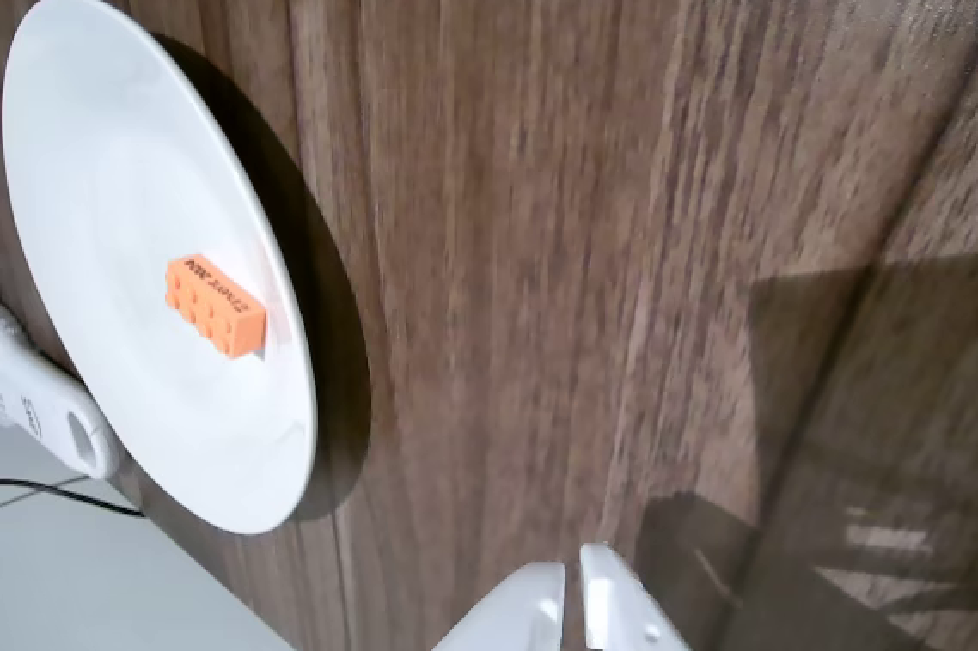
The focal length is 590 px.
**How far away does the plate near <103, 121> sit from the point where this was shot? Reply in plain English.**
The plate near <103, 121> has a depth from the camera of 213 millimetres.

**Please work out how wide the block near <217, 306> is. Reply in plain English.**
The block near <217, 306> measures 20 millimetres across.

**how long the block near <217, 306> is? Reply in plain English.**
Physically, the block near <217, 306> is about 42 millimetres in length.

**Give me the depth of the block near <217, 306>. Reply in plain English.**
The estimated depth of the block near <217, 306> from the camera is 193 millimetres.

